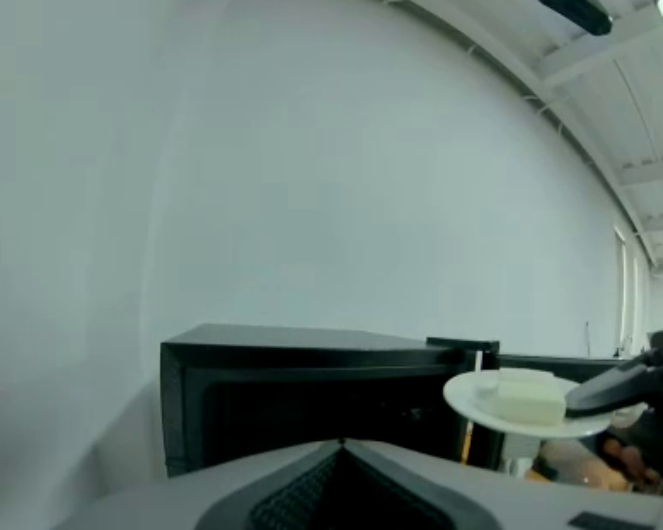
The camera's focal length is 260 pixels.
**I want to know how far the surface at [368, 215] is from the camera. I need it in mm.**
856mm.

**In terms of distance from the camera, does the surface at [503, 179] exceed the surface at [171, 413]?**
Yes.

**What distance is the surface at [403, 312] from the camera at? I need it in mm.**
838mm.

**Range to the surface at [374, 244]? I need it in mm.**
843mm.

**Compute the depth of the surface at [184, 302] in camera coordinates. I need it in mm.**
616mm.

